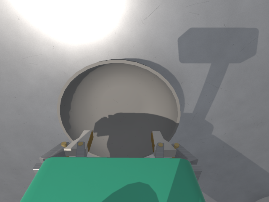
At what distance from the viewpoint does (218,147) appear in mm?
252

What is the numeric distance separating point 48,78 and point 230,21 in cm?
21.6

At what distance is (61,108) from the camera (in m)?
0.167

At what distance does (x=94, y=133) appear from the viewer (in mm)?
211

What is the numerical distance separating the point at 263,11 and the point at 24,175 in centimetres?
42.5

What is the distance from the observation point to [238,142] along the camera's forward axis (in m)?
0.248

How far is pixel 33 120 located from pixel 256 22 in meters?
0.303

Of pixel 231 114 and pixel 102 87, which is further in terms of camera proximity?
pixel 231 114

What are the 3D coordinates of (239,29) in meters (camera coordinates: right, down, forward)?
(0.113, -0.077, 0.164)

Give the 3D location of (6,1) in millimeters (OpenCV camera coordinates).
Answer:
(-124, -96, 148)

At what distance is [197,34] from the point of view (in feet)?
0.545

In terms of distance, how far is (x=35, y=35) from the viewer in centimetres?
16.4

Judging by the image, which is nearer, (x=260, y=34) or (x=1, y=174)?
(x=260, y=34)

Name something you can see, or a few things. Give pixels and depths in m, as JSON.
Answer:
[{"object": "bowl", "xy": [118, 107], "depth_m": 0.206}]

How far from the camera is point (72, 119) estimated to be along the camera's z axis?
0.617ft

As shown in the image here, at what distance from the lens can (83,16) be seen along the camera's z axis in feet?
0.511

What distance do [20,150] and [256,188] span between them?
17.78 inches

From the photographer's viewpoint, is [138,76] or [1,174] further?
[1,174]
